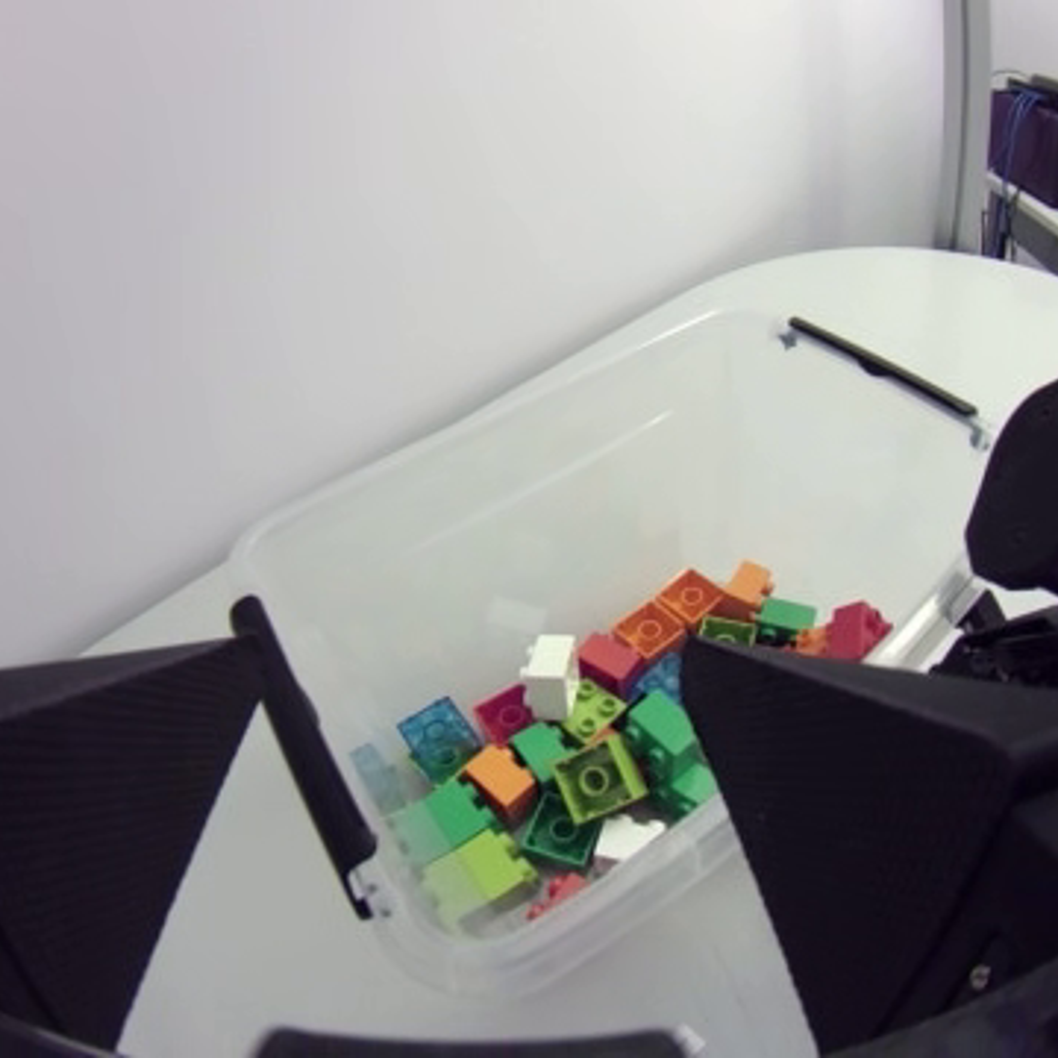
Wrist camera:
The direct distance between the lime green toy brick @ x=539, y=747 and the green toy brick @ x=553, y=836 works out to 4.6 cm.
